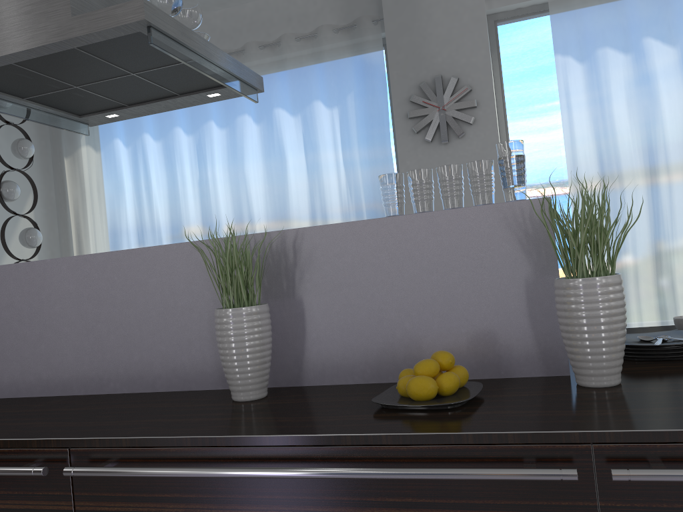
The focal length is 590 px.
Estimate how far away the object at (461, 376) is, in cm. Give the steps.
Endpoints: (454, 366), (466, 383)
True size ≈ 4.9 cm
Apparent size = √((466 - 454)² + (383 - 366)²) = 21 px
Depth = focal length · true size / apparent size = 590 · 4.9 / 21 = 137.7 cm
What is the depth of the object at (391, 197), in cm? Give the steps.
Endpoints: (390, 173), (395, 215)
True size ≈ 11.9 cm
Apparent size = √((395 - 390)² + (215 - 173)²) = 42 px
Depth = focal length · true size / apparent size = 590 · 11.9 / 42 = 167.2 cm
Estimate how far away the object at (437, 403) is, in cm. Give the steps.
Endpoints: (372, 399), (477, 394)
True size ≈ 24.1 cm
Apparent size = √((477 - 372)² + (399 - 394)²) = 105 px
Depth = focal length · true size / apparent size = 590 · 24.1 / 105 = 135.4 cm
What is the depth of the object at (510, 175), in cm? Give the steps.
Endpoints: (511, 155), (514, 200)
True size ≈ 11.9 cm
Apparent size = √((514 - 511)² + (200 - 155)²) = 45 px
Depth = focal length · true size / apparent size = 590 · 11.9 / 45 = 156.0 cm
